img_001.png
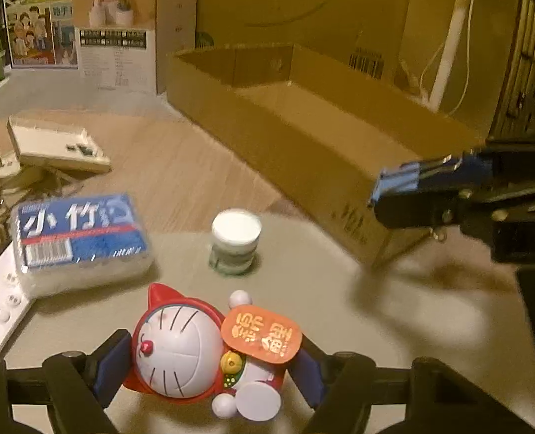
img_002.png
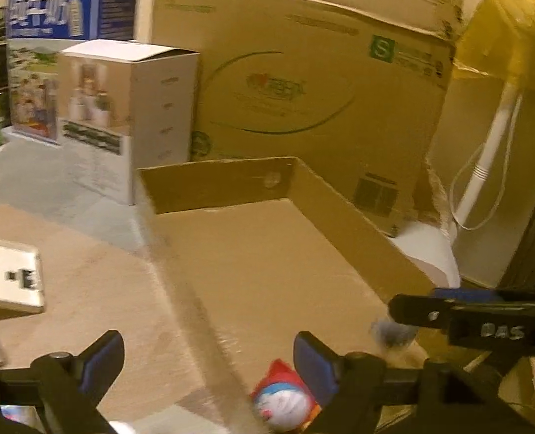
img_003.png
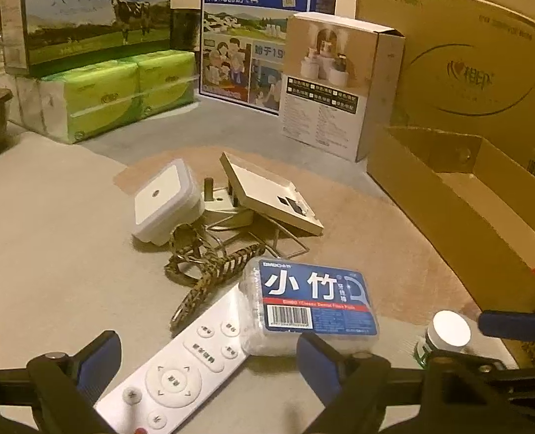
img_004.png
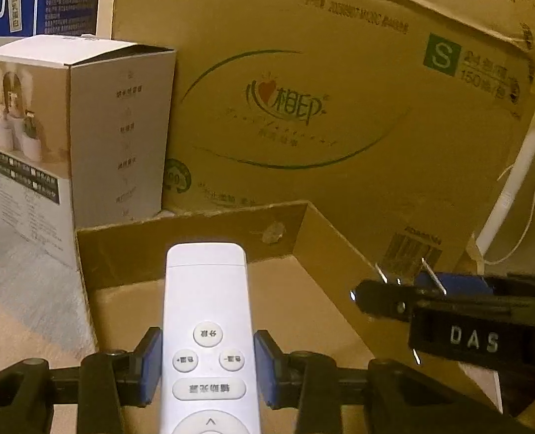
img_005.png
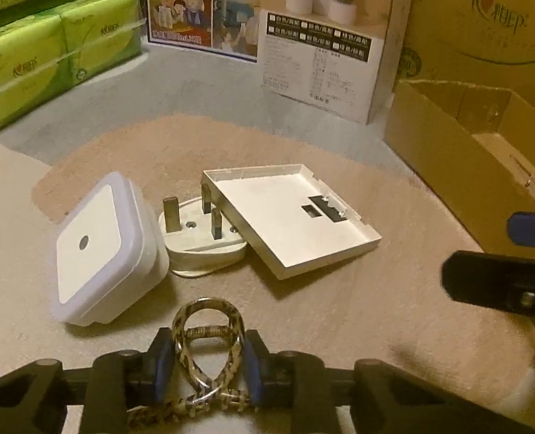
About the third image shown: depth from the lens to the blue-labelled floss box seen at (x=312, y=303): 21.1 cm
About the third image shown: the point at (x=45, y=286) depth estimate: 23.8 cm
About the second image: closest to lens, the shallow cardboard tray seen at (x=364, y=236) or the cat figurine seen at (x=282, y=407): The cat figurine
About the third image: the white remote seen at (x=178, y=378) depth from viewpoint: 18.4 cm
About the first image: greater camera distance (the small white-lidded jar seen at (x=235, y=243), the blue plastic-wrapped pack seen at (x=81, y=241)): The small white-lidded jar
